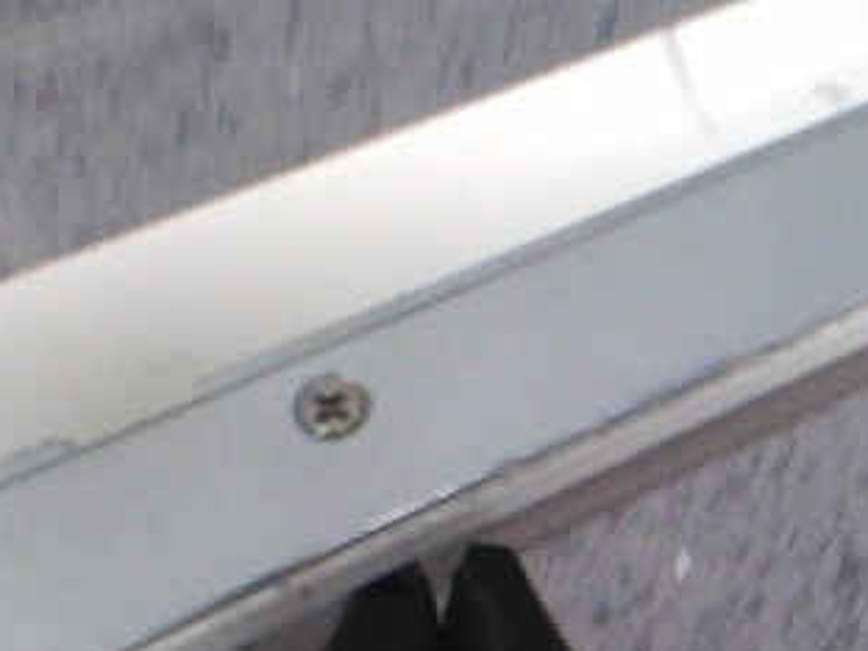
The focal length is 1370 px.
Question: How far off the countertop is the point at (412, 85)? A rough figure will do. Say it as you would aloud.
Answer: Zero inches

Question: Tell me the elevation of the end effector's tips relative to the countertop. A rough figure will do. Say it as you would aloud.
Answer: Three inches

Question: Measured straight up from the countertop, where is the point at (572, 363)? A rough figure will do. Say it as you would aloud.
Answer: Three inches

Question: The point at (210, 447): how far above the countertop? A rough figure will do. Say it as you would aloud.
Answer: Three inches

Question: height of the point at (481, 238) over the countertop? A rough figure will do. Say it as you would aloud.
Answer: Three inches

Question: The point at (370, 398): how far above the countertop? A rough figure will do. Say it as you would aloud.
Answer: Three inches

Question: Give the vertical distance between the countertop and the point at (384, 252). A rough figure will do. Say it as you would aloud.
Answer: Three inches

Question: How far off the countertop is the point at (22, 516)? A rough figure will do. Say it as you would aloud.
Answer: Three inches

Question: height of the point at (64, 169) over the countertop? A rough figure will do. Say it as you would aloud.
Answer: Zero inches

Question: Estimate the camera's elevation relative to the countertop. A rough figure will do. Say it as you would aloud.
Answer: Eight inches

